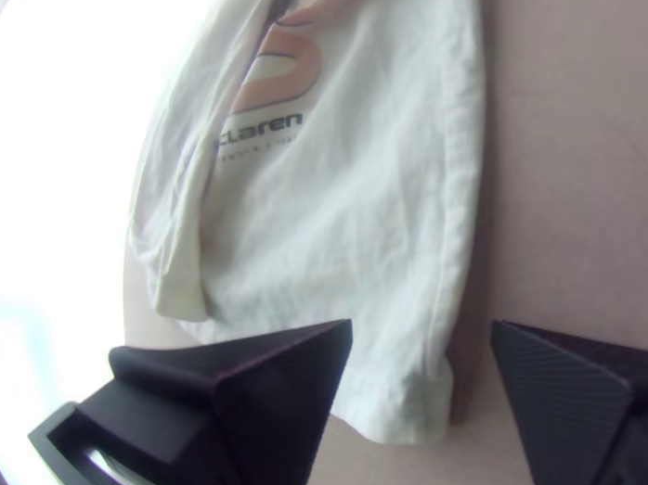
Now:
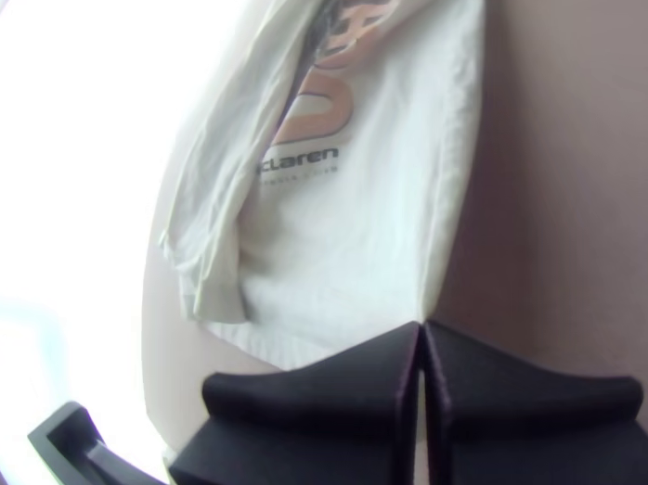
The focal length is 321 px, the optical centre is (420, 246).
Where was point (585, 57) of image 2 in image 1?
[637, 19]
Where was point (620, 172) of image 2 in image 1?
out of view
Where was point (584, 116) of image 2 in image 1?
[643, 85]
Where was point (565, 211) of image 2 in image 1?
[627, 196]
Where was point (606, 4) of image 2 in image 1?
out of view
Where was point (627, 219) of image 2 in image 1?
out of view
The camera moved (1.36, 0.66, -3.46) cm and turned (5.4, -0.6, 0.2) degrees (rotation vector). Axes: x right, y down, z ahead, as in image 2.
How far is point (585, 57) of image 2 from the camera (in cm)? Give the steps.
Same point in image 1: (637, 19)
Lens distortion: too large to triangulate
Depth by eye: about 14.6 cm
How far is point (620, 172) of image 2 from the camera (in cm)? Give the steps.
Same point in image 1: out of view, so can't triangulate
Depth by eye: about 13.3 cm
